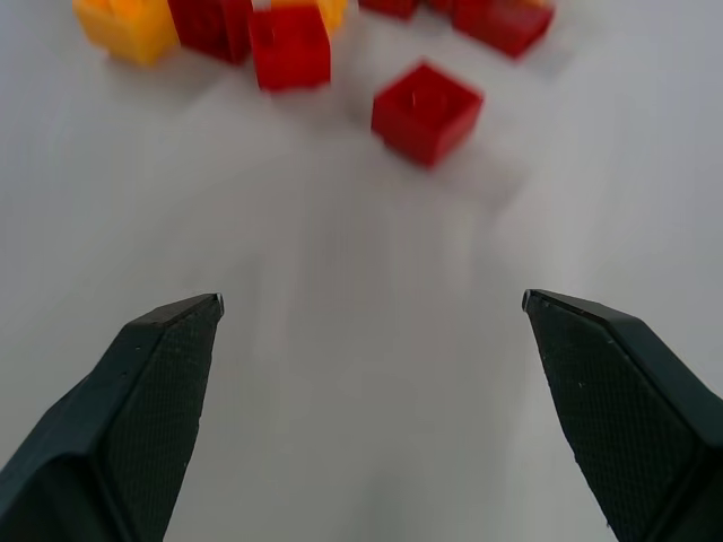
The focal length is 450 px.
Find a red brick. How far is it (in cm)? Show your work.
Pixel: (428, 108)
Endpoints: (389, 147), (456, 80)
Apparent span = sqrt((456 - 389)^2 + (147 - 80)^2) = 95 px
Physical span ≈ 4.0 cm
Distance from the camera = focal length * physical span / apparent span = 450 * 4.0 / 95 = 18.9 cm
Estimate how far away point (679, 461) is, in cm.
5.9
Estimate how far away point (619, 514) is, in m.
0.070
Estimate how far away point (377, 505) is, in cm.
12.1
